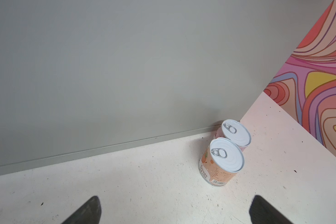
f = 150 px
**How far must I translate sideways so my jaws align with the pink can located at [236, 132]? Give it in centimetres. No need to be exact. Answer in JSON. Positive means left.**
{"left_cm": -15}

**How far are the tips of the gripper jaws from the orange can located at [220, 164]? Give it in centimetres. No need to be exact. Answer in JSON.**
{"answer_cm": 21}

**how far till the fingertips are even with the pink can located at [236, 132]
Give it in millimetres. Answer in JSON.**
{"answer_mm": 246}

